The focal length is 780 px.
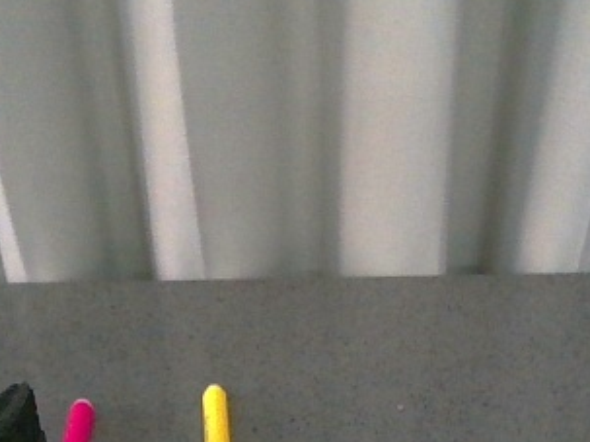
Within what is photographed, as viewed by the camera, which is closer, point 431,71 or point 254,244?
point 431,71

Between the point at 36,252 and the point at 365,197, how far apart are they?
11.06 inches

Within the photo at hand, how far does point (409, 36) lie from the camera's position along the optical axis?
572 mm

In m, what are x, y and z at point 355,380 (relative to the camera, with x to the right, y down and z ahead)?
(0.042, 0.112, 0.541)

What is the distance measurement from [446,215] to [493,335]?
0.383ft

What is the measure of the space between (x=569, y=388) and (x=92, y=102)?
42.1 centimetres

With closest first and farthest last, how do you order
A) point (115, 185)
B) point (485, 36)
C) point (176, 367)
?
point (176, 367) < point (485, 36) < point (115, 185)

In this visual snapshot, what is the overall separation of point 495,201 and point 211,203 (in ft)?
0.808

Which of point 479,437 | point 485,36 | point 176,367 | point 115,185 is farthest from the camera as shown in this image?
point 115,185

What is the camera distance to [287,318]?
0.611 m

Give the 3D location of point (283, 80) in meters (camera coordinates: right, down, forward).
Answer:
(-0.009, -0.110, 0.614)

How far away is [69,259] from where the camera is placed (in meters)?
0.673

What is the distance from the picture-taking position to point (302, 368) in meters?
0.553

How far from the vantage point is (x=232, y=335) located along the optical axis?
59.1cm

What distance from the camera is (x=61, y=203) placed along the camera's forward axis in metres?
0.647

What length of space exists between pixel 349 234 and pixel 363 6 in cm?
19.5

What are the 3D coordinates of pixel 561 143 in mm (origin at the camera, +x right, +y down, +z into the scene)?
(208, -61, 610)

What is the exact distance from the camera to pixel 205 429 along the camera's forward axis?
19.28 inches

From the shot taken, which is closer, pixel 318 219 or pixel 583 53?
pixel 583 53

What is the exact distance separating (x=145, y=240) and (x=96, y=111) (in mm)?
120

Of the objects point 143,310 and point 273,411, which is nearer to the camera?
point 273,411

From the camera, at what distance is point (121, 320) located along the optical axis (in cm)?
61.1

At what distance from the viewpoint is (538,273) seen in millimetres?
665
